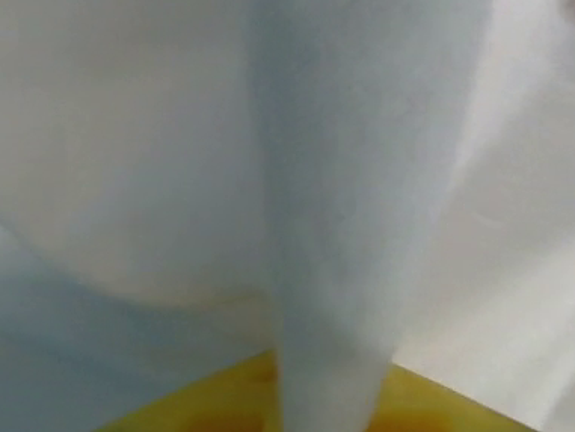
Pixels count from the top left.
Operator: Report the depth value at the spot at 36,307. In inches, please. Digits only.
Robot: 5.6
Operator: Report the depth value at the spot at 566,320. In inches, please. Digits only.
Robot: 5.7
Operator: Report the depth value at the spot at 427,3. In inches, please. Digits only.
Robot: 5.5
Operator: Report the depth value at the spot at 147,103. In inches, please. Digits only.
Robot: 5.9
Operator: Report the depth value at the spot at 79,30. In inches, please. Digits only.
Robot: 6.1
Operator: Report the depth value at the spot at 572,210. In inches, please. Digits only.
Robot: 5.8
